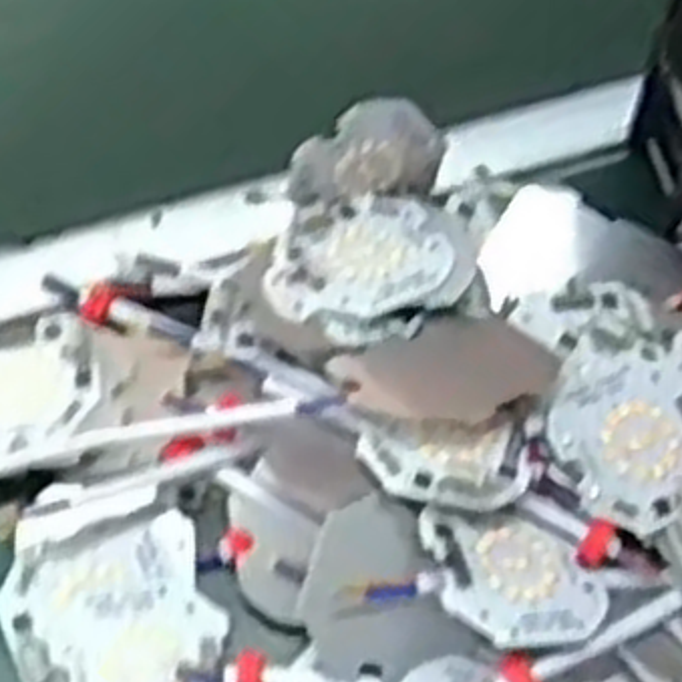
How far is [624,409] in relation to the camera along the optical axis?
16.36 inches

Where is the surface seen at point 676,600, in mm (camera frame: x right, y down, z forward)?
(90, 69, 396)

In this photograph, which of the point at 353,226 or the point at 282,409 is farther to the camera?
the point at 353,226

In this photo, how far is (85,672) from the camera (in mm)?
405

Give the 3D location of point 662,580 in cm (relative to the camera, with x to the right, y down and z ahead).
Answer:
(8.7, 6.5, 40.4)

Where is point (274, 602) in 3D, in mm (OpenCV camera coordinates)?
(-18, 71, 410)

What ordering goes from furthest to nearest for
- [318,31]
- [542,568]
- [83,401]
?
[318,31] → [83,401] → [542,568]

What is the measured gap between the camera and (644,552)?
409 millimetres

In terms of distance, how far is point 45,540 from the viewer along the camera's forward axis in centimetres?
42.0

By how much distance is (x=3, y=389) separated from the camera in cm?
44.3

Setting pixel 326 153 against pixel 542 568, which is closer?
pixel 542 568

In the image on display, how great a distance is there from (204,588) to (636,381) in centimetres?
13.4

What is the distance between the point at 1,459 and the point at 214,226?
0.330 ft

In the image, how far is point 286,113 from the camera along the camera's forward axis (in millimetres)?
764

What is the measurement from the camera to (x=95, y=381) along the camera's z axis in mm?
439

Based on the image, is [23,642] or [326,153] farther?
[326,153]

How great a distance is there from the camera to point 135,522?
42.4 centimetres

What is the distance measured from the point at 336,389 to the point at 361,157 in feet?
0.253

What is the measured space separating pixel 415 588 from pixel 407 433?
41 millimetres

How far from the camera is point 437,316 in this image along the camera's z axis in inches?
17.26

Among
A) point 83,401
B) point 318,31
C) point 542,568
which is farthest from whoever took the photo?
point 318,31

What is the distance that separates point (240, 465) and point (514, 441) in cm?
7.7

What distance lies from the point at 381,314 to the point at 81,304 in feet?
0.302
